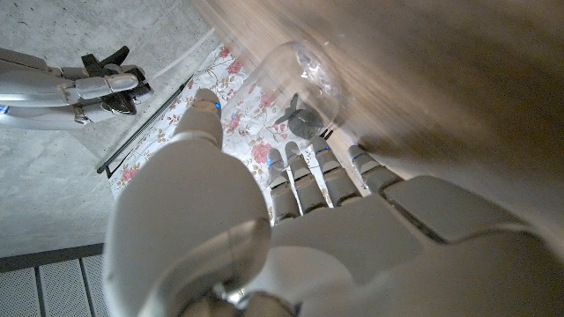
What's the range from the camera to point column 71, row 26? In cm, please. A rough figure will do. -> 61cm
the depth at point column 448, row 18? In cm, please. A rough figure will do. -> 5cm
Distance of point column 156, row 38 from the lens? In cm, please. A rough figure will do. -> 76cm
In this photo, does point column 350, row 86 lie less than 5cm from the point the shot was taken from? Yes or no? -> No
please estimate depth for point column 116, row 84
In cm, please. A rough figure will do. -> 24cm
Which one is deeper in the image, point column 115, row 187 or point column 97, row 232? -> Point column 97, row 232
